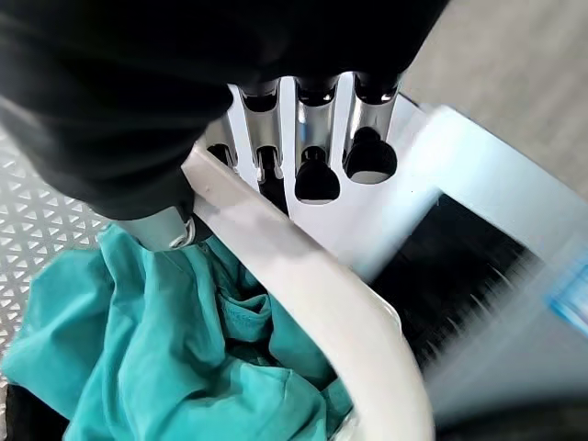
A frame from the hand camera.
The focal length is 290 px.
Q1. What's the length of the vector from the spot at (100, 208) to the spot at (562, 254), in cm?
A1. Straight line: 30.9 cm.

Q2. Looking at this photo, what's the depth of the spot at (571, 62), in cm?
A2. Estimated at 21.9 cm.

Q3. Which one is closer up, the spot at (485, 421) or the spot at (291, 24)?
A3. Should be the spot at (291, 24).

